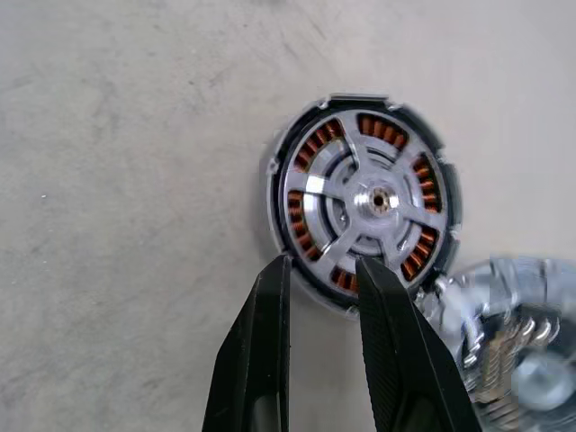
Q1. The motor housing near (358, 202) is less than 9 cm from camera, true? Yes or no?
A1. no

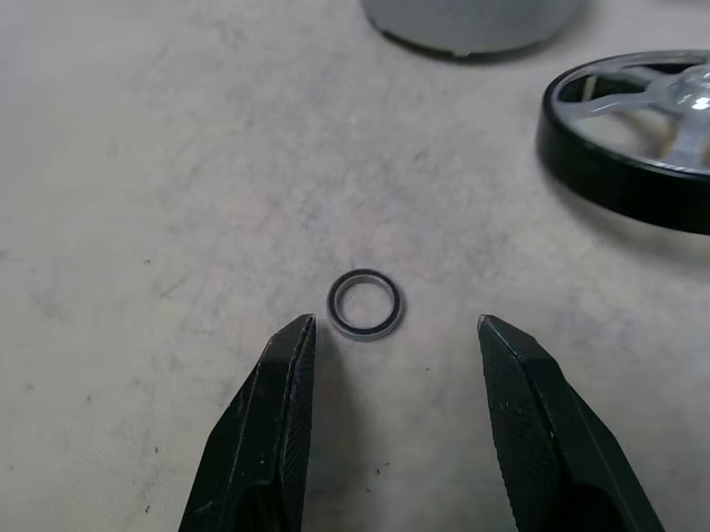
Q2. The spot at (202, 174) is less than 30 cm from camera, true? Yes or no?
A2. yes

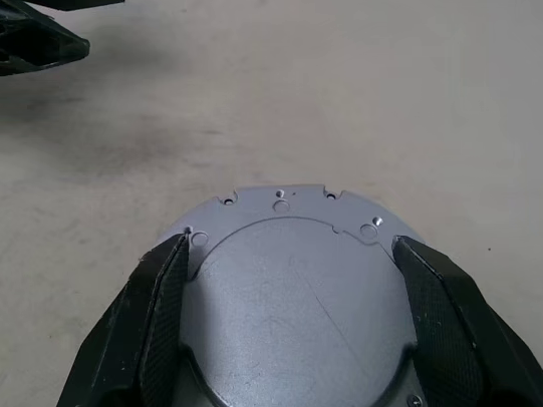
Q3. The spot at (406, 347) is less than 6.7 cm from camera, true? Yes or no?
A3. no

